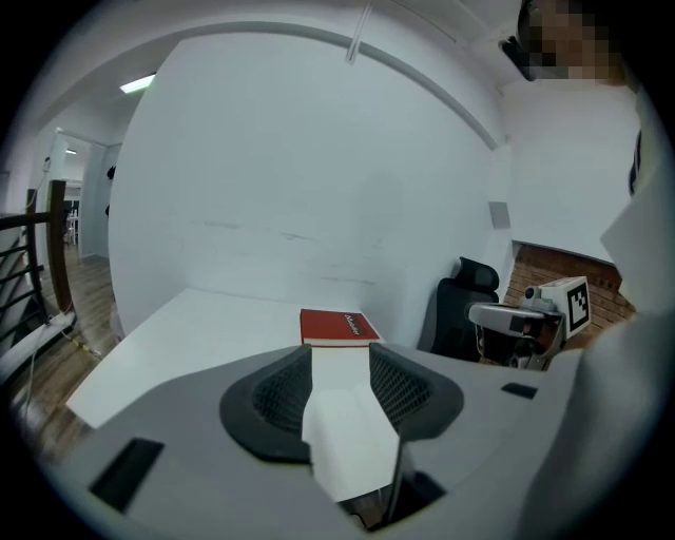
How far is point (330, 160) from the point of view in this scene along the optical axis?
539 millimetres

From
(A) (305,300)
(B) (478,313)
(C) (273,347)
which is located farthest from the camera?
(A) (305,300)

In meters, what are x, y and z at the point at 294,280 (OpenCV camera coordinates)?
(-0.175, 0.044, 0.624)

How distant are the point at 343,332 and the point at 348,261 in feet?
0.988

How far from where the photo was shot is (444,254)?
31.72 inches

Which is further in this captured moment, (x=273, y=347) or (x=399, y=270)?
(x=399, y=270)

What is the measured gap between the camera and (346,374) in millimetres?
354

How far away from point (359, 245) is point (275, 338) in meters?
0.468

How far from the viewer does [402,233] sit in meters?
0.700

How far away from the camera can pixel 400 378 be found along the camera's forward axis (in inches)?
2.90

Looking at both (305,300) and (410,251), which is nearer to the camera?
(305,300)

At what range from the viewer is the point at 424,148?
618 millimetres

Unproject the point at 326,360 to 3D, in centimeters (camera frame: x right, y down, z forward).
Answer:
(-3.2, 24.5, 39.0)

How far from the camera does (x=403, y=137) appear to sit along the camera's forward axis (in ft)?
1.904

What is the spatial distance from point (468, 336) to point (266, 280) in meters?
1.160

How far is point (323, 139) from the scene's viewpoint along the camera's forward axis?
0.508 m

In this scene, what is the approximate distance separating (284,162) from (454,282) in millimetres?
1016

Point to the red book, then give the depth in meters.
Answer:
(339, 327), 0.501 meters
